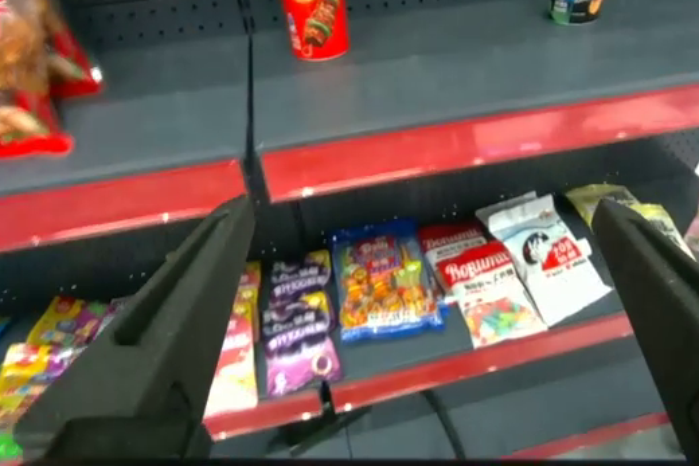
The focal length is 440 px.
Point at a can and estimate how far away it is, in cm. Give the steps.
Position in the image: (569, 10)
Edge pixels: (550, 3), (601, 3)
Size in the image = 601 - 550 = 51 px
Physical size: about 5.5 cm
Distance = focal length * physical size / size in the image = 440 * 5.5 / 51 = 47.5 cm
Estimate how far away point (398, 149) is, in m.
0.367
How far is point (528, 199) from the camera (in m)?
0.818
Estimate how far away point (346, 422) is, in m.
0.925
